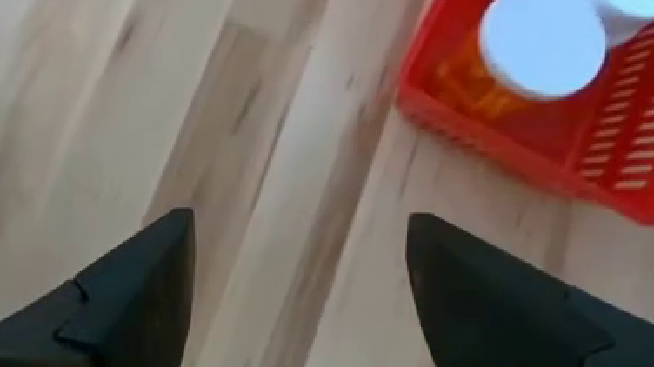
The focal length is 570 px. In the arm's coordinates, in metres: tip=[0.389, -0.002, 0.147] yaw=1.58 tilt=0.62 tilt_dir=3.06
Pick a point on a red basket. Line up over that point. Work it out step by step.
Red basket: pixel (599, 145)
Going straight down, the gripper lands at: (261, 274)
Offset right in the picture ≈ 0.155 m
Offset up in the picture ≈ 0.057 m
Picture right, in the arm's axes = (cos(yaw), sin(yaw)) = (cos(1.58), sin(1.58)) = (-0.009, 1.000)
Picture up, in the arm's axes = (-sin(yaw), cos(yaw)) = (-1.000, -0.009)
Move = offset right × picture right + offset up × picture up = 0.155 × (-0.009, 1.000) + 0.057 × (-1.000, -0.009) = (-0.058, 0.154) m
New position = tip + move = (0.389, -0.002) + (-0.058, 0.154) = (0.331, 0.152) m
Length of the move = √((-0.058)² + 0.154²) = 0.165 m
Lined up before the move (within 0.02 m)? 0.165 ≥ 0.02, so no
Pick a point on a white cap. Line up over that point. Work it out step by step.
White cap: pixel (541, 35)
Going straight down, the gripper lands at: (261, 274)
Offset right in the picture ≈ 0.098 m
Offset up in the picture ≈ 0.081 m
Picture right, in the arm's axes = (cos(yaw), sin(yaw)) = (cos(1.58), sin(1.58)) = (-0.009, 1.000)
Picture up, in the arm's axes = (-sin(yaw), cos(yaw)) = (-1.000, -0.009)
Move = offset right × picture right + offset up × picture up = 0.098 × (-0.009, 1.000) + 0.081 × (-1.000, -0.009) = (-0.082, 0.097) m
New position = tip + move = (0.389, -0.002) + (-0.082, 0.097) = (0.307, 0.095) m
Length of the move = √((-0.082)² + 0.097²) = 0.127 m
Lined up before the move (within 0.02 m)? 0.127 ≥ 0.02, so no
